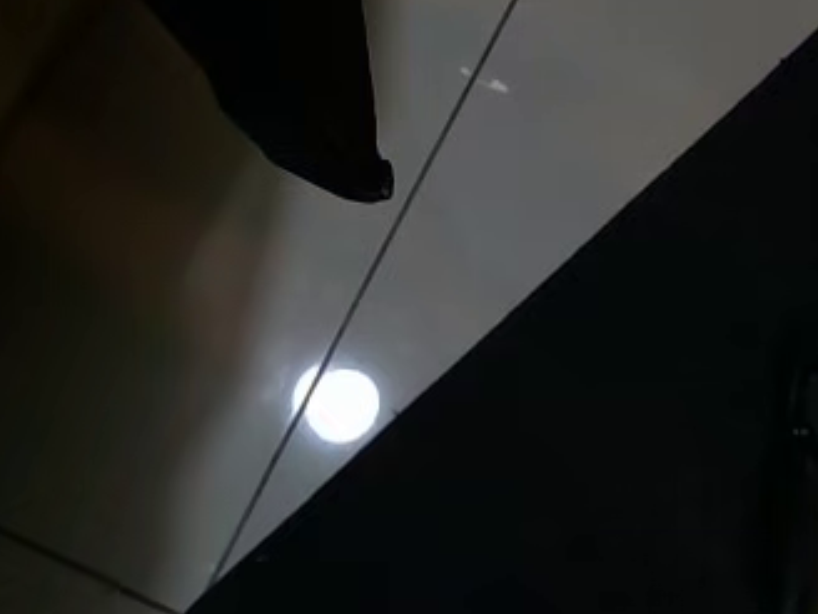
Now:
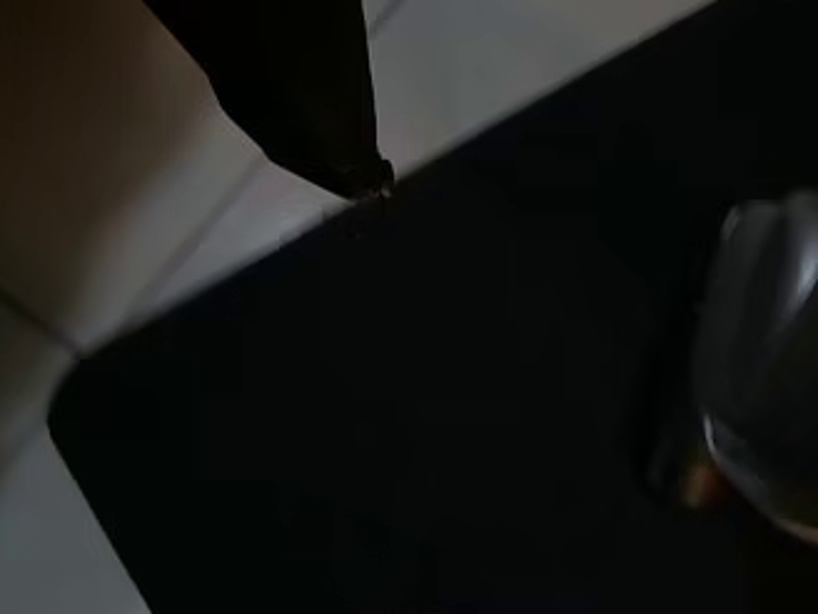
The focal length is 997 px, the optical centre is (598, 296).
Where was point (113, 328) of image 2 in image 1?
[207, 581]
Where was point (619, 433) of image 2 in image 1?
[745, 577]
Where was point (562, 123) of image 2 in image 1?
[613, 268]
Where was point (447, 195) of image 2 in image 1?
[515, 368]
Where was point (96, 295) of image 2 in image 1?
[183, 550]
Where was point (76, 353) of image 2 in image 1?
out of view
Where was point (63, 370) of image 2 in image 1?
out of view
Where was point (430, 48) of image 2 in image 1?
[464, 221]
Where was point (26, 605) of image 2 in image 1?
out of view
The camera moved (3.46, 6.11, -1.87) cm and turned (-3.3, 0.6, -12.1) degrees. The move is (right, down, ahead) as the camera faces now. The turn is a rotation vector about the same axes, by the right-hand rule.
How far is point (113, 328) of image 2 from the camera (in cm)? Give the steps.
Match in image 1: (207, 581)
Lens distortion: small
With the camera's turn undone = (207, 581) rotated by (3.3, -0.6, 12.1) degrees = (155, 433)
Shift in y = 433 - 328 = 105 px
Pixels from centre = 433 - 296 = 137 px
Depth = (focal length × move down - pixels from centre × move ahead) / shift = (997 × 6.11 - 137 × (-1.87)) / 105 = (6091.67 - (-256.19)) / 105 = 6347.86 / 105 = 60.5 cm
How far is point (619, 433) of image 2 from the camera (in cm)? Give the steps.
Match in image 1: (745, 577)
Lens distortion: small
With the camera's turn undone = (745, 577) rotated by (3.3, -0.6, 12.1) degrees = (677, 539)
Shift in y = 539 - 433 = 106 px
Pixels from centre = 539 - 296 = 243 px
Depth = (focal length × move down - pixels from centre × move ahead) / shift = (997 × 6.11 - 243 × (-1.87)) / 106 = (6091.67 - (-454.41)) / 106 = 6546.08 / 106 = 61.8 cm
